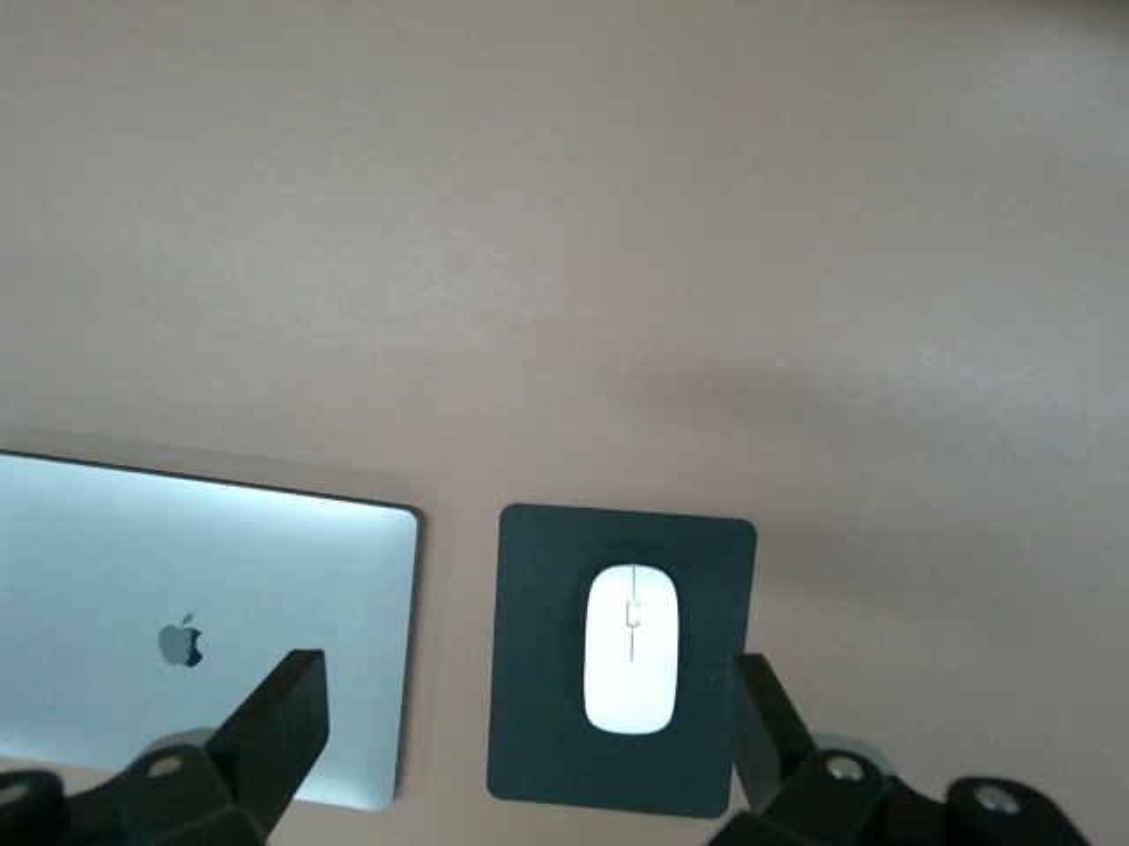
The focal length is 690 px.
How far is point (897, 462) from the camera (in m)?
0.427
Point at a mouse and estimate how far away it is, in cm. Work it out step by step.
Position in the image: (632, 598)
Endpoints: (631, 563), (631, 734)
Span in the image = 734 - 563 = 171 px
Physical span ≈ 11.1 cm
Depth = focal length × physical span / span in the image = 690 × 11.1 / 171 = 44.8 cm
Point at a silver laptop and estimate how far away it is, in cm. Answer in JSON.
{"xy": [159, 591], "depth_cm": 44.9}
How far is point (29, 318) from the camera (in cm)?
43.7
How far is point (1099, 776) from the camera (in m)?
0.447
